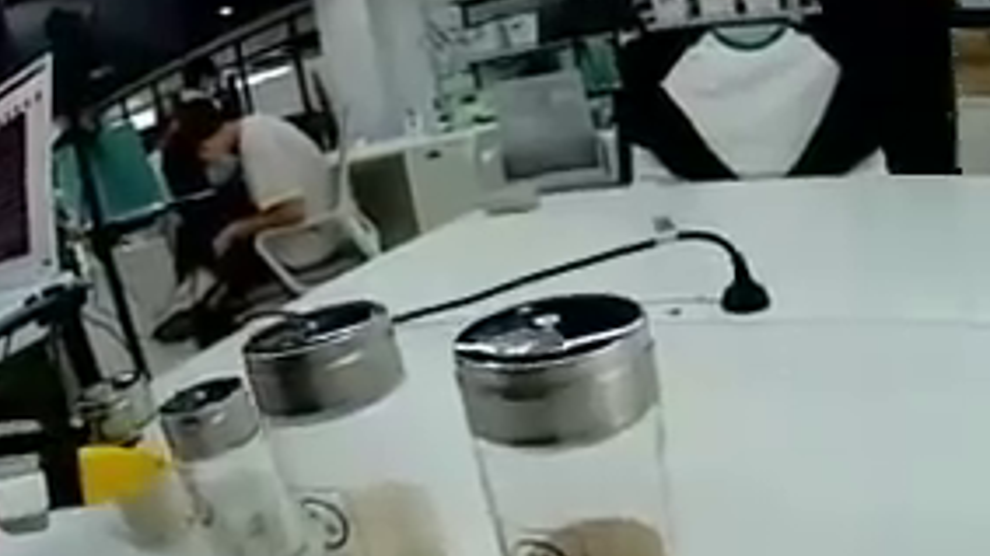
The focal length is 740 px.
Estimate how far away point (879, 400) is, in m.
0.373
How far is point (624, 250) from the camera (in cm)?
75.4
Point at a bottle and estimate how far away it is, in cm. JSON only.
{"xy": [557, 382], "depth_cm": 17.7}
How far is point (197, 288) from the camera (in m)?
2.227
